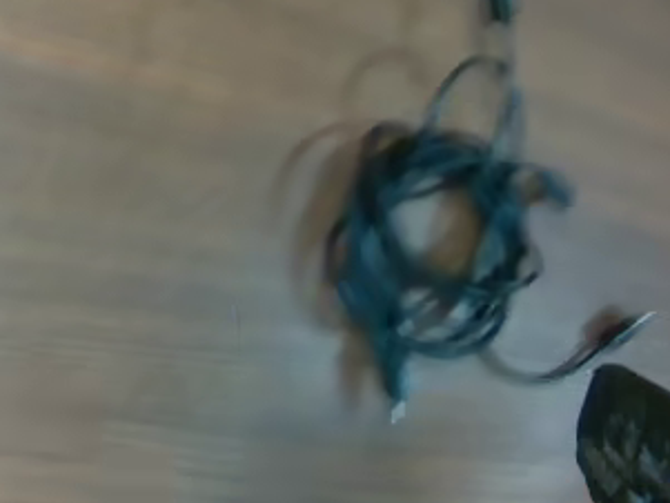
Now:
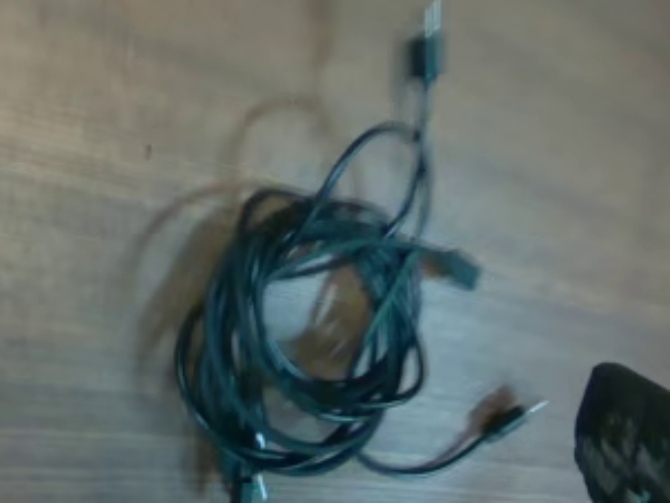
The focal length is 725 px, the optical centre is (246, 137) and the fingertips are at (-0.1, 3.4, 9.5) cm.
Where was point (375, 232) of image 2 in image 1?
[480, 152]
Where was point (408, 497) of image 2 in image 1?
[539, 401]
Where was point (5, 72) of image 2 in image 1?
[168, 35]
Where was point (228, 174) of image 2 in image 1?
[348, 114]
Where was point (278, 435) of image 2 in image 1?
[417, 328]
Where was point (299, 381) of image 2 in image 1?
[430, 283]
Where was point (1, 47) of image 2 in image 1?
[163, 16]
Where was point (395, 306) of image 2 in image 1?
[506, 216]
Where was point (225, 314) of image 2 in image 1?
[365, 224]
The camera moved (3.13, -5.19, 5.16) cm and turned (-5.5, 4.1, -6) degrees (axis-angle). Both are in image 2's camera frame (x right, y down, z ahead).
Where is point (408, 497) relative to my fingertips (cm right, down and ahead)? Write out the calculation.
In image 1: (539, 401)
Lens distortion: small
With the camera's turn undone = (539, 401) rotated by (5.5, -4.1, 6) degrees = (449, 344)
Shift in y = 344 − 497 = -153 px
Pixels from centre = 344 − 137 = 207 px
Depth = (focal length × move down − pixels from centre × move ahead) / shift = (725 × (-5.19) − 207 × 5.16) / (-153) = (-3762.75 − 1068.12) / (-153) = -4830.87 / (-153) = 31.6 cm
Right of the camera = (x − centre x) × depth / focal length = (408 − 246) × 31.6 / 725 = 7.1 cm
Down from the camera = (y − centre y) × depth / focal length = (497 − 137) × 31.6 / 725 = 15.7 cm
Offset = (right, down, depth) − fingertips = (7.1, 15.7, 31.6) − (-0.1, 3.4, 9.5) = (7.2, 12.3, 22.1) cm
If I closed now, would that point be between the fingertips? no
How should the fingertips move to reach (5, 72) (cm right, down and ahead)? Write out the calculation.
In image 1: (168, 35)
Lens distortion: small
With the camera's turn undone = (168, 35) rotated by (5.5, -4.1, 6) degrees = (128, -49)
Shift in x = 128 − 5 = 123 px
Pixels from centre = 128 − 246 = -118 px
Depth = (focal length × move right − pixels from centre × move ahead) / shift = (725 × 3.13 − (-118) × 5.16) / 123 = (2269.25 − (-608.88)) / 123 = 2878.13 / 123 = 23.4 cm
Right of the camera = (x − centre x) × depth / focal length = (5 − 246) × 23.4 / 725 = -7.8 cm
Down from the camera = (y − centre y) × depth / focal length = (72 − 137) × 23.4 / 725 = -2.1 cm
Offset = (right, down, depth) − fingertips = (-7.8, -2.1, 23.4) − (-0.1, 3.4, 9.5) = (-7.7, -5.5, 13.9) cm
If I closed now, would that point be between the fingertips? no
